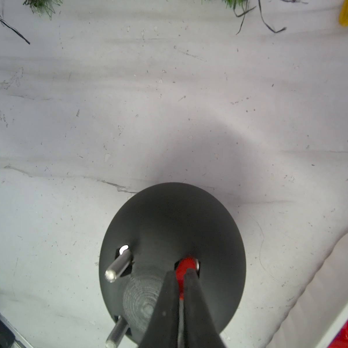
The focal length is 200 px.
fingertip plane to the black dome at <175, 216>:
0.038 m.
